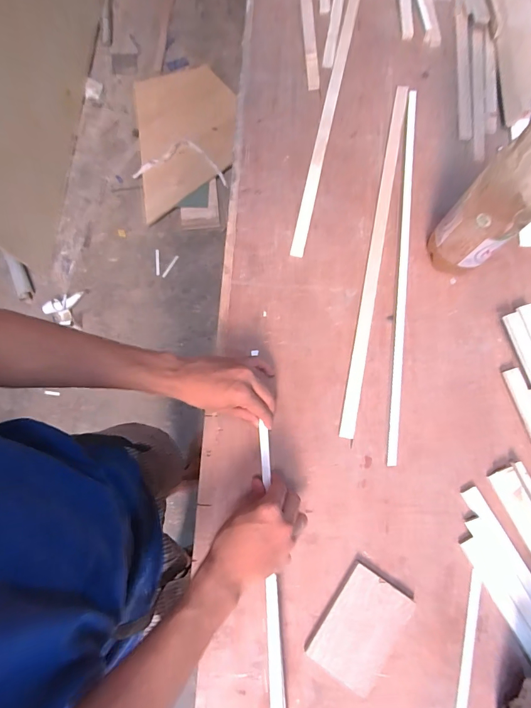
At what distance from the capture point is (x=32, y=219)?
1.441 meters

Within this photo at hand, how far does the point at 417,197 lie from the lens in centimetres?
62.9

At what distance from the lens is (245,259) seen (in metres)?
0.587

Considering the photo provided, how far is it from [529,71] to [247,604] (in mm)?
890

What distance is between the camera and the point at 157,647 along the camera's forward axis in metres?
0.304

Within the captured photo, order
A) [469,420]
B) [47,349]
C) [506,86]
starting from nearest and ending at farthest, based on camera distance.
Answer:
[47,349], [469,420], [506,86]

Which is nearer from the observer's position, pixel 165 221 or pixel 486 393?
pixel 486 393

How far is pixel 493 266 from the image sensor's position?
589 millimetres

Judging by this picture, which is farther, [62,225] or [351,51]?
[62,225]

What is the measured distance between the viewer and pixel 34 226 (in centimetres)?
144.9

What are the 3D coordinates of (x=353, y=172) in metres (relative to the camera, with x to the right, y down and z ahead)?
(0.145, -0.295, 0.636)

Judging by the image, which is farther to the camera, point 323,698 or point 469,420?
point 469,420

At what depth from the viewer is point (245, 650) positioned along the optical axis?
43.1cm

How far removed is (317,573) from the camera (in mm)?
458

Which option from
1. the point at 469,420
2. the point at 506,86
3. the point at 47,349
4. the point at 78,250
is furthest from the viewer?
the point at 78,250

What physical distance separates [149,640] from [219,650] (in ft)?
0.572

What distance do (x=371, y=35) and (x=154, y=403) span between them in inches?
47.11

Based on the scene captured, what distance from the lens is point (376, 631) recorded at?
0.428 m

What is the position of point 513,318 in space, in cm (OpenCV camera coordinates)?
(36.3, -4.9, 54.0)

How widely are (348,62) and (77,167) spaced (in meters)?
1.420

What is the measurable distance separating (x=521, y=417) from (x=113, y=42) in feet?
7.687

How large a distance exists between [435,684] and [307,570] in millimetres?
209

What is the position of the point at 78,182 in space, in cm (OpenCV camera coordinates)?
(-80.5, -72.7, 166.0)
